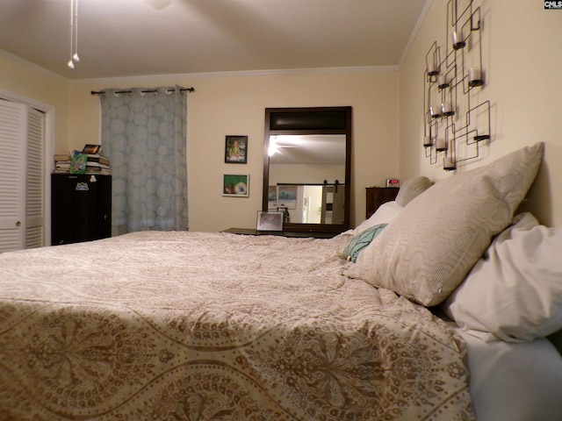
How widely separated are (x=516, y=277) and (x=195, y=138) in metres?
3.65

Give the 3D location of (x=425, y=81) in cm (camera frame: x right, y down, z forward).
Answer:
(112, -101, 244)

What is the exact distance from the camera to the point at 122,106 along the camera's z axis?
385 centimetres

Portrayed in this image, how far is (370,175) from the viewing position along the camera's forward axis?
3533 mm

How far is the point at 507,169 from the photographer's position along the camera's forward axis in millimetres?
939

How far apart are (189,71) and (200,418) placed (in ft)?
12.3

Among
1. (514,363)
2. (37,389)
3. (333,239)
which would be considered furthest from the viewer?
(333,239)

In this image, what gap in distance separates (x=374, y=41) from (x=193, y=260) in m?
2.64

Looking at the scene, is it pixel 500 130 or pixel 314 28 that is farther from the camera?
pixel 314 28

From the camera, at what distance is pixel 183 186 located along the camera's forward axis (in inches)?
148

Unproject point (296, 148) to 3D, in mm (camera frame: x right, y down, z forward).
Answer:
(176, -711, 3604)

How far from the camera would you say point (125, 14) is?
8.36ft

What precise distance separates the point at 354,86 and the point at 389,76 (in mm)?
391

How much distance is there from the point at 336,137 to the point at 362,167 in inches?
17.8

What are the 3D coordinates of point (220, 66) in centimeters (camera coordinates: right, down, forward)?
(-68, -163, 354)

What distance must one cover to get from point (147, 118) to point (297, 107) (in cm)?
183

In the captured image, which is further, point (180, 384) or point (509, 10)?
point (509, 10)

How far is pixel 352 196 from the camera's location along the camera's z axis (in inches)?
141

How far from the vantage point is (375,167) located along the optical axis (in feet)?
11.6

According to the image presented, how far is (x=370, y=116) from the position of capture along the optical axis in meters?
3.52

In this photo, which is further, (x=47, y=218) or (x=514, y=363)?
(x=47, y=218)

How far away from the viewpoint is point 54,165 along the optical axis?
3828 millimetres

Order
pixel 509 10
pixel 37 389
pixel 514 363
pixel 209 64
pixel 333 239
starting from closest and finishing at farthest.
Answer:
pixel 514 363 → pixel 37 389 → pixel 509 10 → pixel 333 239 → pixel 209 64
